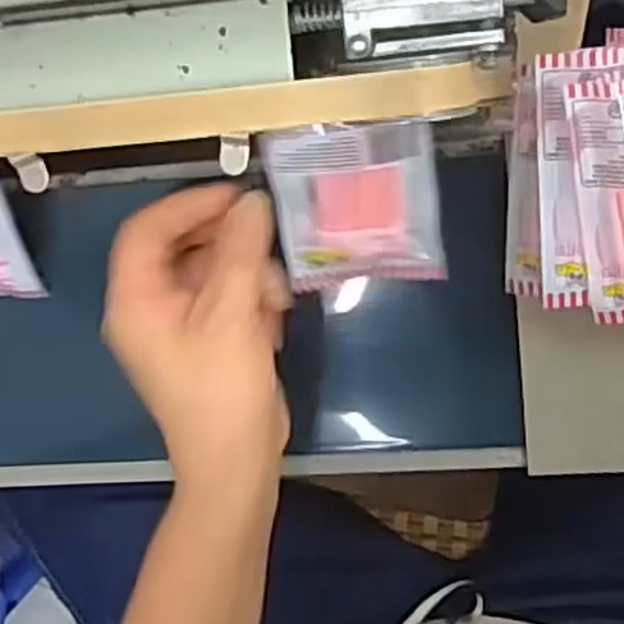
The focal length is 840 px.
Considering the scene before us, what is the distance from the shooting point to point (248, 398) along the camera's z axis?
32.1cm

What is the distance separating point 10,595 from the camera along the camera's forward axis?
3.186ft

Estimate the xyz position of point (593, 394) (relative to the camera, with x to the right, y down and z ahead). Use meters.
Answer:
(0.126, 0.035, 0.376)

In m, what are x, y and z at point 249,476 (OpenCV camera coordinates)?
(-0.022, 0.058, 0.323)

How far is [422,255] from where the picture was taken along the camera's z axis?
35.7 cm

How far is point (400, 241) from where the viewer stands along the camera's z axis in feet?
1.168

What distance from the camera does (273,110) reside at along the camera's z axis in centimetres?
28.3

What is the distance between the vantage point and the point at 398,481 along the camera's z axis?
0.585m

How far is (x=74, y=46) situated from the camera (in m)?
0.288

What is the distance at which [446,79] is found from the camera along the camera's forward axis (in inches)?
10.85

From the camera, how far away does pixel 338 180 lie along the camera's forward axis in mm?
343

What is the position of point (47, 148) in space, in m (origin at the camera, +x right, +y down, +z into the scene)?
(-0.093, -0.059, 0.300)
